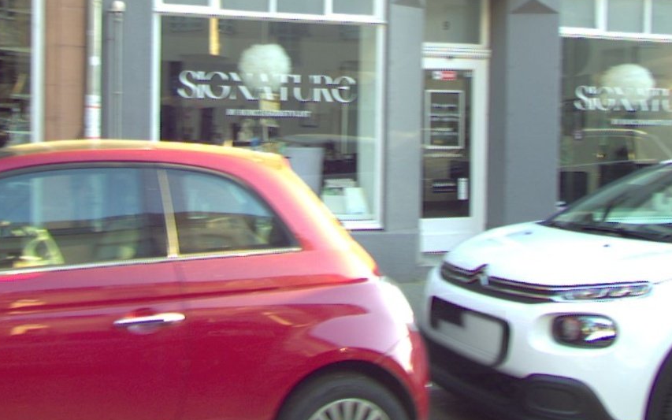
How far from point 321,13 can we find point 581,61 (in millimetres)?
6170

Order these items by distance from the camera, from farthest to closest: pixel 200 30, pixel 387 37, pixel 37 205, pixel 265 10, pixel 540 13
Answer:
pixel 200 30 > pixel 540 13 > pixel 387 37 > pixel 265 10 > pixel 37 205

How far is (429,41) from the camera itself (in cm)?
872

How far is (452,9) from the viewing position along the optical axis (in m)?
8.87

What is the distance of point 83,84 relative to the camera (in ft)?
21.9

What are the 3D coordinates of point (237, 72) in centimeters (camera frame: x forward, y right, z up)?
(735, -94, 125)

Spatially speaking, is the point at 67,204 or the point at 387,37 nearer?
the point at 67,204

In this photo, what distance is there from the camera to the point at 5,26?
7.20 metres

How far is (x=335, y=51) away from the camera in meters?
13.4

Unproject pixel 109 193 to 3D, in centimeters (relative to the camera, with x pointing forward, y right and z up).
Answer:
(300, -89, 6)

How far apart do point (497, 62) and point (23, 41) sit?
16.6 feet

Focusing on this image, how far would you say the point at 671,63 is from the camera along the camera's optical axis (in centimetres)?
1106

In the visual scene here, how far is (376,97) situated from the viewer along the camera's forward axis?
8.18 metres

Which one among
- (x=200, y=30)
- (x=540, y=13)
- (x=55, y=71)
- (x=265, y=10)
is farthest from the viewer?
(x=200, y=30)

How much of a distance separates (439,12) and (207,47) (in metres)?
4.92

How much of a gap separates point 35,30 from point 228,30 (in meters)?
5.68

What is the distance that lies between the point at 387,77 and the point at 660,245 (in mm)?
4282

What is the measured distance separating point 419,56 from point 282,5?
156 centimetres

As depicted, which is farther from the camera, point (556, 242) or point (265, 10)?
point (265, 10)

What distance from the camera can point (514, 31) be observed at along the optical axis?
868cm

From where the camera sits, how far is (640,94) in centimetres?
947

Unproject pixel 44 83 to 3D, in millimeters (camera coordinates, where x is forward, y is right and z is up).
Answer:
(6636, -2603, 1075)

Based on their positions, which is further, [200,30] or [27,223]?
[200,30]
